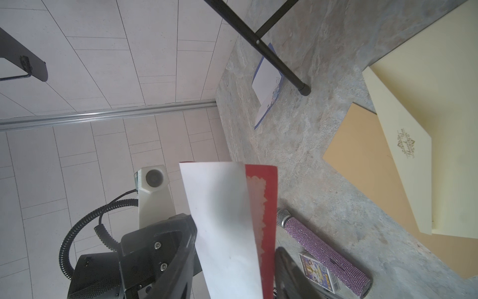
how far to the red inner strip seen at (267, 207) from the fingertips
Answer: around 3.3 centimetres
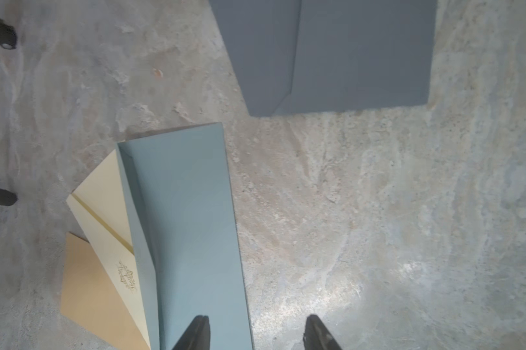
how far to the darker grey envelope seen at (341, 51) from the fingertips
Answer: around 18.0 centimetres
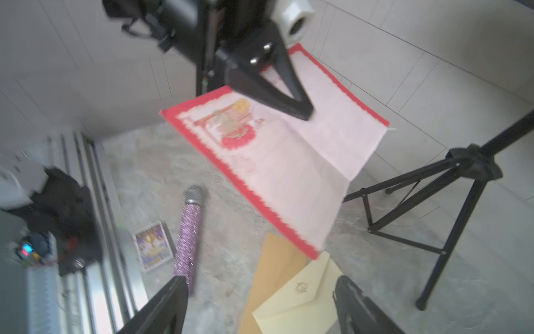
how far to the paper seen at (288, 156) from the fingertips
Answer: around 8.5 centimetres
